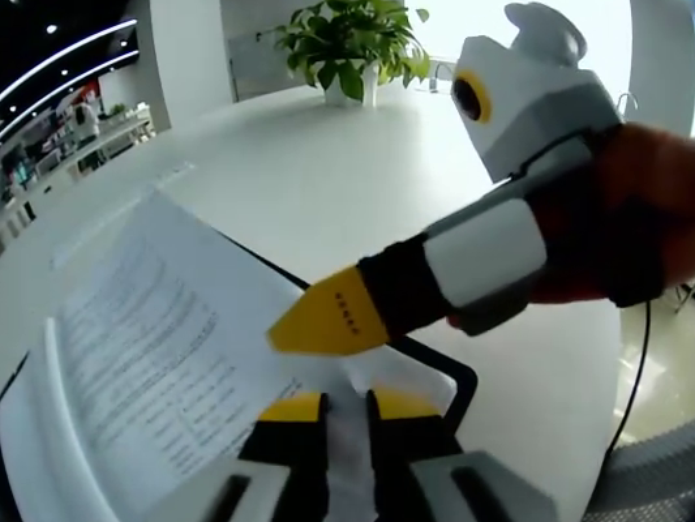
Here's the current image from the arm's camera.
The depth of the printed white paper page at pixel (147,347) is 5.3 inches.
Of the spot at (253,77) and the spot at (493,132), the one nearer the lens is the spot at (493,132).
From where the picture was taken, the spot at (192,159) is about 16.3 inches away.
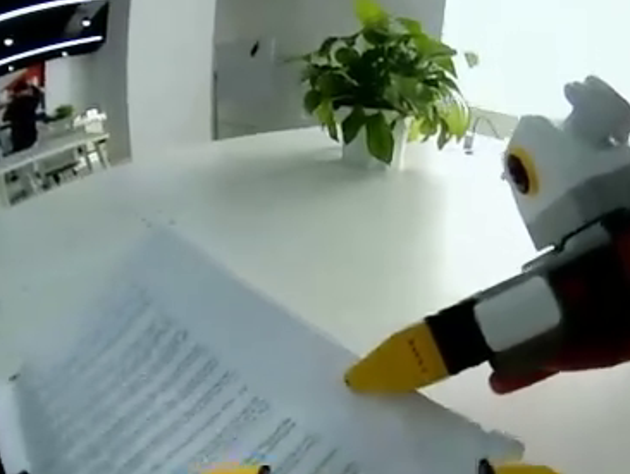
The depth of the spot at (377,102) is 25.9 inches.
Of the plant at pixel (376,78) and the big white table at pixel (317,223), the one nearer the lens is the big white table.
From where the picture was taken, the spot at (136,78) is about 88.7 inches away.
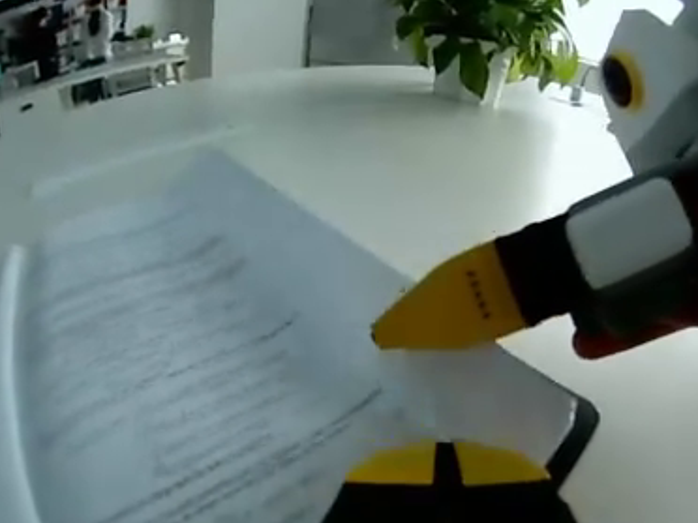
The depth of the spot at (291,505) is 3.9 inches.
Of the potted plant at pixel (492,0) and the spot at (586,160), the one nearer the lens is the spot at (586,160).
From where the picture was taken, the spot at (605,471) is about 4.2 inches away.
